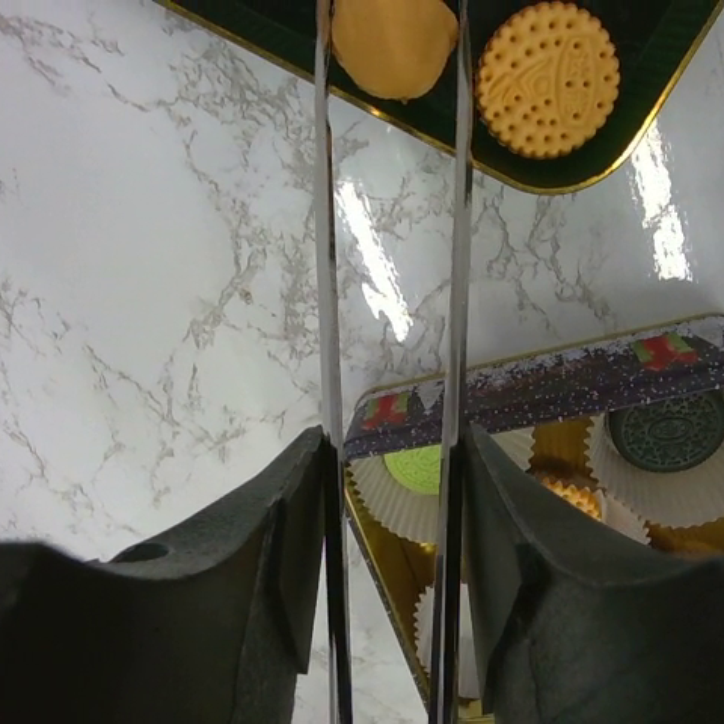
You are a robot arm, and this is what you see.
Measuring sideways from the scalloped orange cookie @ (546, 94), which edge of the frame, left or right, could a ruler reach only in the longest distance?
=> left
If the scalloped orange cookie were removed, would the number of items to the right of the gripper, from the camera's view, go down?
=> yes
